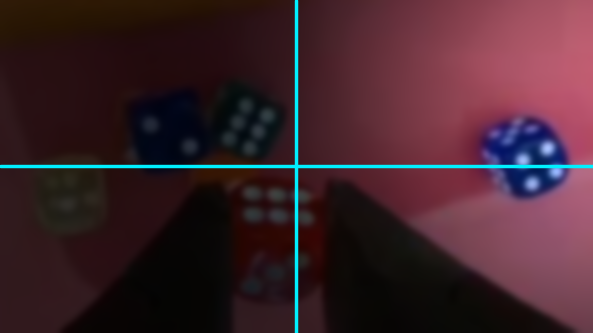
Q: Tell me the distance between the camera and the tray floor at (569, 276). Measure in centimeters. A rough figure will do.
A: 19 cm
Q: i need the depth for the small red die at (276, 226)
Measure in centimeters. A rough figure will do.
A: 10 cm
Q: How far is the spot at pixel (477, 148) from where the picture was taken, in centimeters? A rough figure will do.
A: 17 cm
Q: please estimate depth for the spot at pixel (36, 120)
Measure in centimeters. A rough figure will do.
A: 15 cm
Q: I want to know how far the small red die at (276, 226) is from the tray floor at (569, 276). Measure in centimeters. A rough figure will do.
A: 11 cm
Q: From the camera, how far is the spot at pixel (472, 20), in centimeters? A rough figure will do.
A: 17 cm
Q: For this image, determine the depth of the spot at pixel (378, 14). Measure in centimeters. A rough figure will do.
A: 16 cm
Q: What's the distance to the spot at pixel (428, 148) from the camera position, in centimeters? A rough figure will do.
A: 17 cm
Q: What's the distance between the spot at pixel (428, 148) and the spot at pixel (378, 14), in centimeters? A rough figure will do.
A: 3 cm
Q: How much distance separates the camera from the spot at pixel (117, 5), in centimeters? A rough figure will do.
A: 7 cm
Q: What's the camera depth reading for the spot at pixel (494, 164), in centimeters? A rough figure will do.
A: 17 cm
